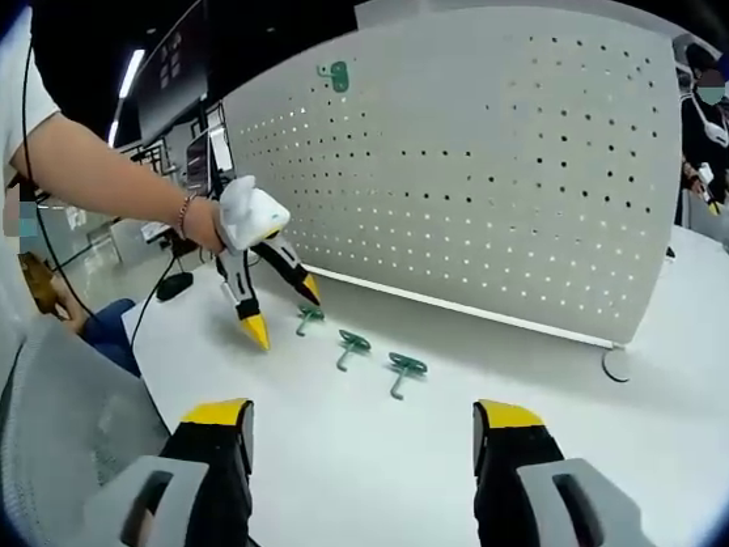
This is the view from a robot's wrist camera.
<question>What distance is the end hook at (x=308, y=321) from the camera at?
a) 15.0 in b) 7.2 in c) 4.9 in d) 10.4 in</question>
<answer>a</answer>
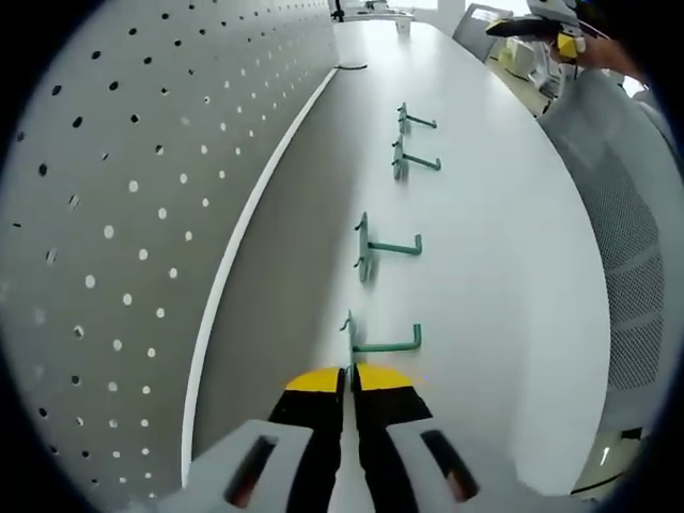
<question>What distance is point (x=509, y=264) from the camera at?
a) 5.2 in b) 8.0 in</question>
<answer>a</answer>
